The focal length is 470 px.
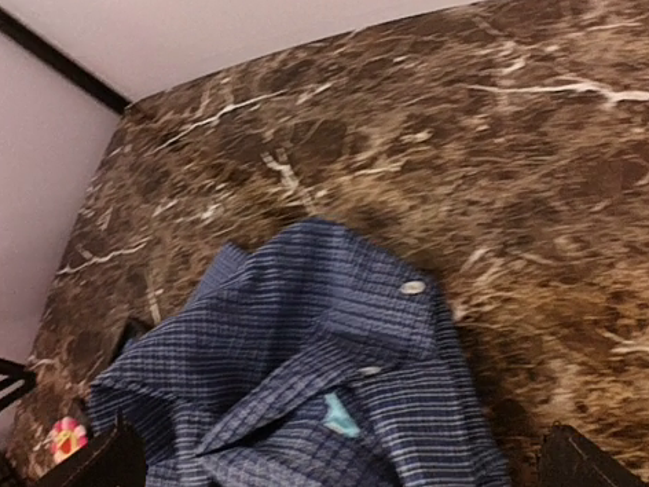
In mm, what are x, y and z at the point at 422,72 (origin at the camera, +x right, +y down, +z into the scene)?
(96, -167, 433)

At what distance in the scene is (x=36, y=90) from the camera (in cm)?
72.5

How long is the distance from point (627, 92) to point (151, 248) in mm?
553

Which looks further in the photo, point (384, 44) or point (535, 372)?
point (384, 44)

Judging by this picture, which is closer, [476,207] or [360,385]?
[360,385]

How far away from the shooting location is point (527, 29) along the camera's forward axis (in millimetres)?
381

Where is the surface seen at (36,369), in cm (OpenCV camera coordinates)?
(-48.2, 21.5, 67.1)

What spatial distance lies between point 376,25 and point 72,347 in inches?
23.81

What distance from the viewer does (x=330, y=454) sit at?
23.2 centimetres

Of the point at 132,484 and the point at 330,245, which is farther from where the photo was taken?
the point at 330,245

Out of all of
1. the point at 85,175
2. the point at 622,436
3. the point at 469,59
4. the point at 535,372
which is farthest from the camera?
the point at 85,175

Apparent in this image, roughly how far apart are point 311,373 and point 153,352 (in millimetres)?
103

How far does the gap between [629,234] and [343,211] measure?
0.242 m

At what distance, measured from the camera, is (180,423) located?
0.296 meters

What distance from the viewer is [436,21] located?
0.452 meters

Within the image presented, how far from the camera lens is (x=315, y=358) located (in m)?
0.297

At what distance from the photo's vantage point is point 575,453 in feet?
0.258

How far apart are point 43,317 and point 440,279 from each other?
69.6 centimetres

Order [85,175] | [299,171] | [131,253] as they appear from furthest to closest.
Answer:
[85,175], [131,253], [299,171]

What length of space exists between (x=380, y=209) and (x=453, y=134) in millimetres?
91

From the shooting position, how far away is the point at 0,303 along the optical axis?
68.0 cm

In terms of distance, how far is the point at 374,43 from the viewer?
493 mm

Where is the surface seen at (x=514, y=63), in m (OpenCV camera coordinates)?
(0.169, -0.159, 0.374)
